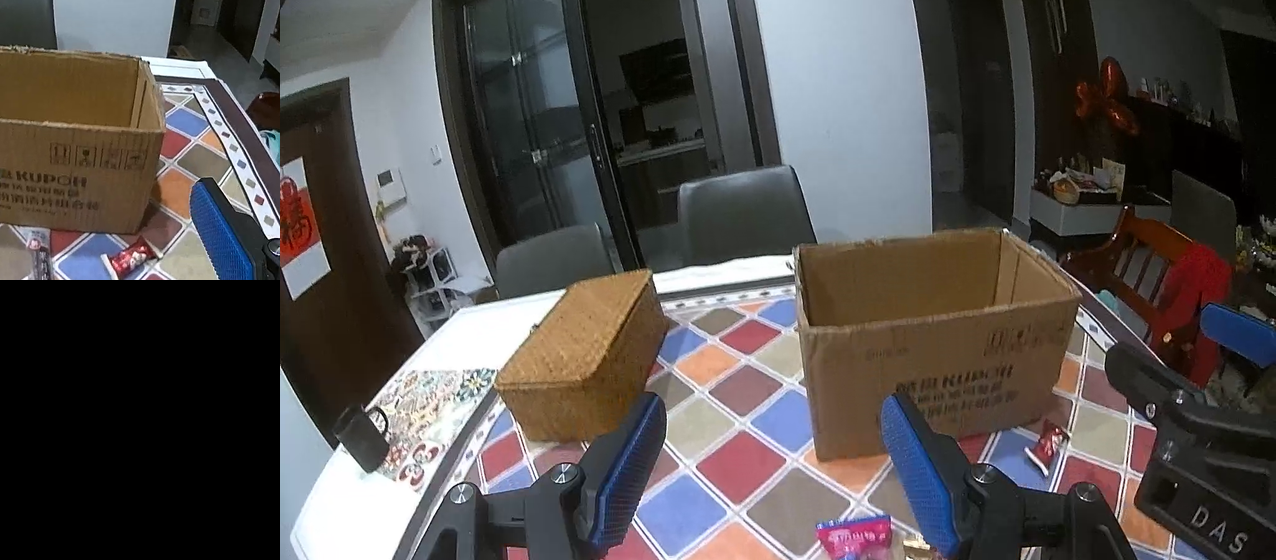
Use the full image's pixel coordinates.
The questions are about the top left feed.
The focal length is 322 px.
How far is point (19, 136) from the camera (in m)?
0.257
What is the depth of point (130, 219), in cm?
31.4
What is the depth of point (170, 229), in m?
0.342
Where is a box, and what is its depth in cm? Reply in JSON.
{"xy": [37, 152], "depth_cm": 26.5}
